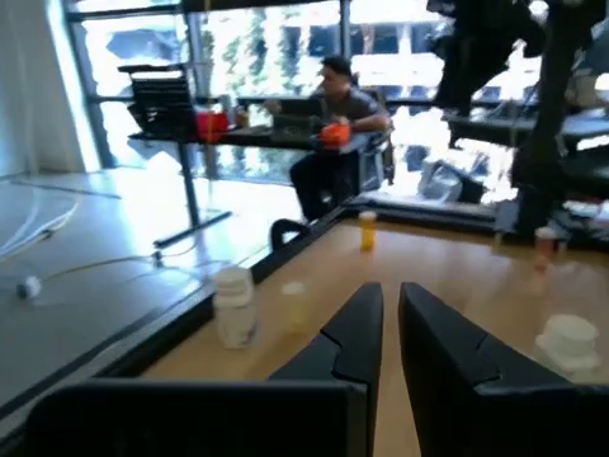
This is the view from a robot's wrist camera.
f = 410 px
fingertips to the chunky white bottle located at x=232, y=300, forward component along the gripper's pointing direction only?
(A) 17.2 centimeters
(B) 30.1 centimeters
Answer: B
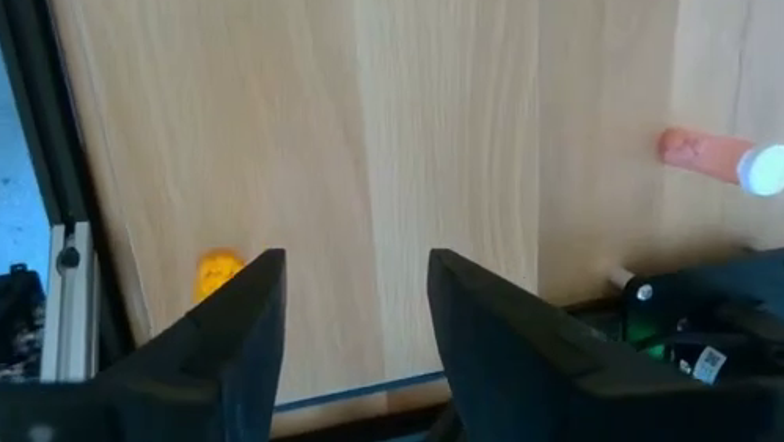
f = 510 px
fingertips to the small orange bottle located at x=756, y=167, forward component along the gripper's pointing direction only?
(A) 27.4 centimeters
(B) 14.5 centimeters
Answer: B
